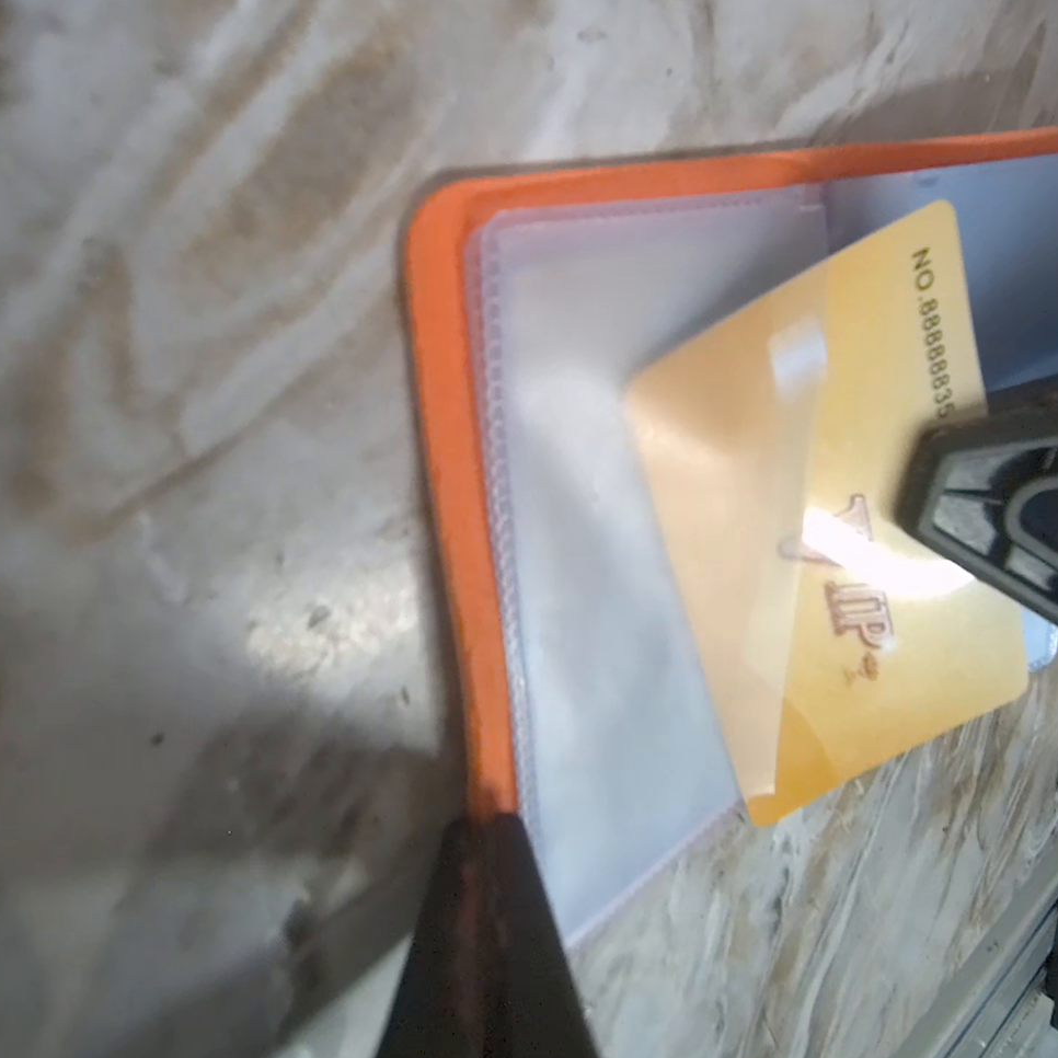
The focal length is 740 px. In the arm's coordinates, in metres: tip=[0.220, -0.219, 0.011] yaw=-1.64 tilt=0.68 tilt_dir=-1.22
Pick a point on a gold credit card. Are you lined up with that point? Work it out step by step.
Gold credit card: at (857, 645)
Where the gripper would land if lowered straight down: (455, 851)
Offset right in the image ≈ 0.068 m
Offset up in the image ≈ 0.014 m
Image right, in the arm's axes = (cos(yaw), sin(yaw)) = (cos(-1.64), sin(-1.64)) = (-0.069, -0.998)
Image up, in the arm's axes = (-sin(yaw), cos(yaw)) = (0.998, -0.069)
Move = offset right × image right + offset up × image up = 0.068 × (-0.069, -0.998) + 0.014 × (0.998, -0.069) = (0.009, -0.069) m
Target = tip + move = (0.220, -0.219) + (0.009, -0.069) = (0.229, -0.288) m
Distance to move = √(0.009² + (-0.069)²) = 0.070 m
Lined up (within 0.02 m)? 0.070 ≥ 0.02, so no
